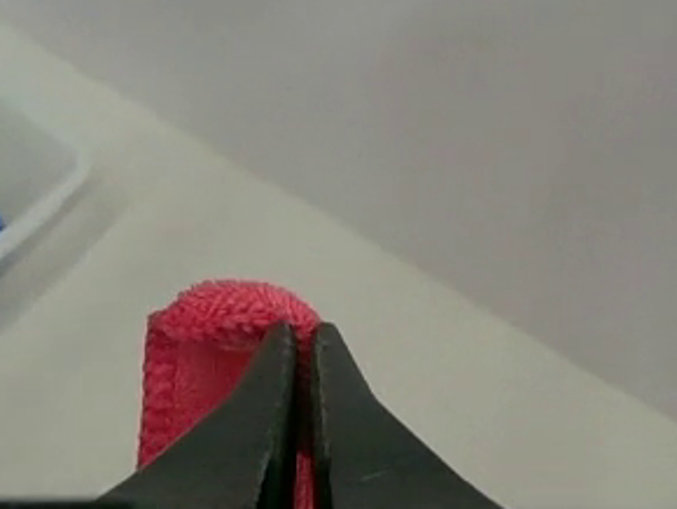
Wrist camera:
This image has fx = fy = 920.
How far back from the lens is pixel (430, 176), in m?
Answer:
about 0.775 m
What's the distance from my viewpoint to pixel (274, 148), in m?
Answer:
about 0.850 m
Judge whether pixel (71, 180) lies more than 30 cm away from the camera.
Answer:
yes
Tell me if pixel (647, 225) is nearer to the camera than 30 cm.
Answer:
no
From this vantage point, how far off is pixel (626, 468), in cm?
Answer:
about 79.0 cm
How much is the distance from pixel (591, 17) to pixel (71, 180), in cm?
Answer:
about 40.3 cm
